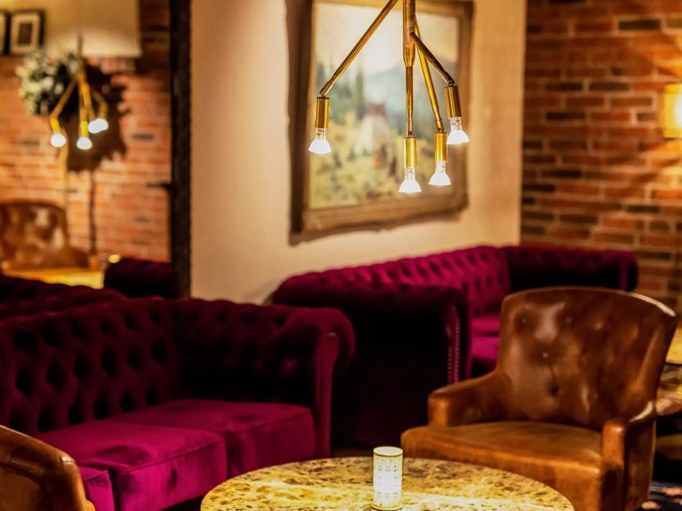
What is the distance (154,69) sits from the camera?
5.04 meters

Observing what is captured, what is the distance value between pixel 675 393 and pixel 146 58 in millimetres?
3570

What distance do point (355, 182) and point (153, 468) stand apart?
9.06 feet

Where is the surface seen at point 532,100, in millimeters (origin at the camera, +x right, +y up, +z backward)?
(1267, 1029, -7851)

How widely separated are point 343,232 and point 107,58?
67.8 inches

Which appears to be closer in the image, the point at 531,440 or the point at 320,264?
the point at 531,440

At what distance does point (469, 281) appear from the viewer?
21.7 feet

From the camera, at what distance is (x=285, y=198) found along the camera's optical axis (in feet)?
18.7

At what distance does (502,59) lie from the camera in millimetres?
7625

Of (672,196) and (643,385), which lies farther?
(672,196)

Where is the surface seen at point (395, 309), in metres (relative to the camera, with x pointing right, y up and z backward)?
(0.24, -0.24, -5.17)

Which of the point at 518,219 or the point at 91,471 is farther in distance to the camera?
the point at 518,219

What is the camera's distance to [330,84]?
2.86 metres

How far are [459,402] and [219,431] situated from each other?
2.82 ft

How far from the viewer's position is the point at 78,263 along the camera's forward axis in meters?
4.98

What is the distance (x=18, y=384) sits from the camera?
4.01m

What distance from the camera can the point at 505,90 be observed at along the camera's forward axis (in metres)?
7.69

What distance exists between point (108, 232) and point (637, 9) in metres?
4.00

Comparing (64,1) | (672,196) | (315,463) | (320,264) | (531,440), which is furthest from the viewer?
(672,196)

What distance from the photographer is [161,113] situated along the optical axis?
16.6 feet

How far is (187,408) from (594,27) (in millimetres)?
4372

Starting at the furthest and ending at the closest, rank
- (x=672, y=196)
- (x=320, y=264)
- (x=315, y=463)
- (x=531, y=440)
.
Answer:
(x=672, y=196) → (x=320, y=264) → (x=531, y=440) → (x=315, y=463)

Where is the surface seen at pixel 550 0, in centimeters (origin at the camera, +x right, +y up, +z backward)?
(136, 166, -772)
